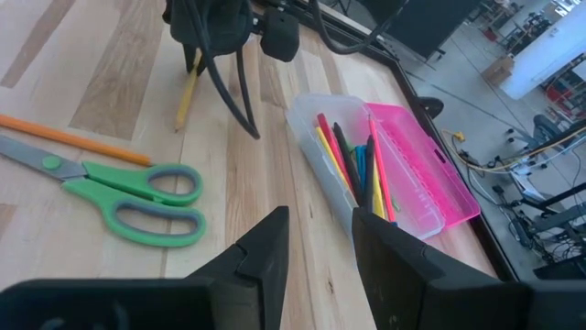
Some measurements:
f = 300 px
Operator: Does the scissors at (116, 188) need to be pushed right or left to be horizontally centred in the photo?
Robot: right
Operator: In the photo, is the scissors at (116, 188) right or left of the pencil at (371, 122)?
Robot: left
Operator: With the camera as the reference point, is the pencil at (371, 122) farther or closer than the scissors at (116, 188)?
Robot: farther
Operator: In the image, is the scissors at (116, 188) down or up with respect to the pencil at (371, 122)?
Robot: down
